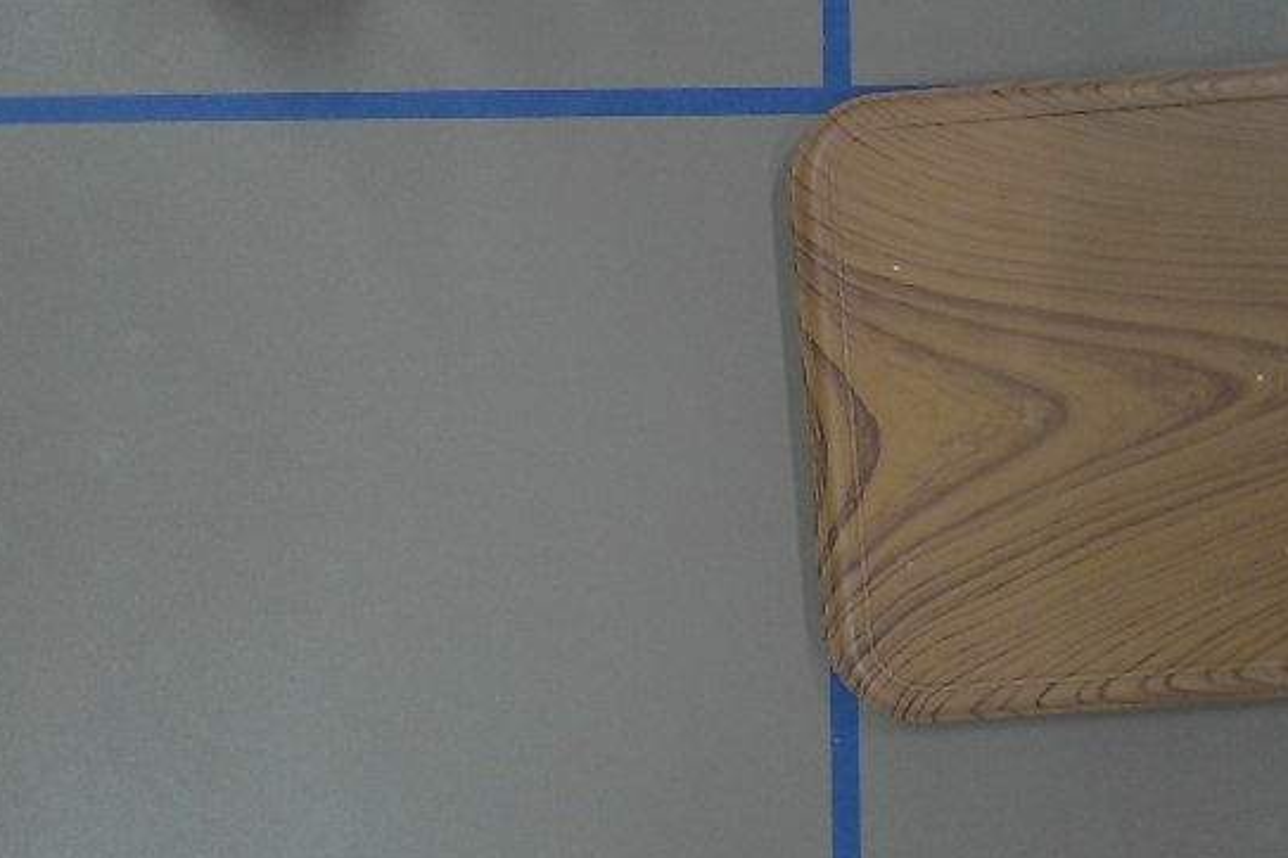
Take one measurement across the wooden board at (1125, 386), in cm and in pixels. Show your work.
True span ≈ 21.2 cm
Opposite edges: (1104, 81), (1149, 706)
Span in pixels = √((1149 - 1104)² + (706 - 81)²) = 627 px
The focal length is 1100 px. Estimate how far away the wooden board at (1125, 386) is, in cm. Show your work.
Distance from the camera = focal length · true span / span in pixels = 1100 · 21.2 / 627 = 37.2 cm
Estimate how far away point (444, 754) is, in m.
0.38
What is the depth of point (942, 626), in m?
0.37
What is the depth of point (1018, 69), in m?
0.39
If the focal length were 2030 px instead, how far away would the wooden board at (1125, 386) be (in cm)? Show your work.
Distance from the camera = focal length · true span / span in pixels = 2030 · 21.2 / 627 = 68.6 cm
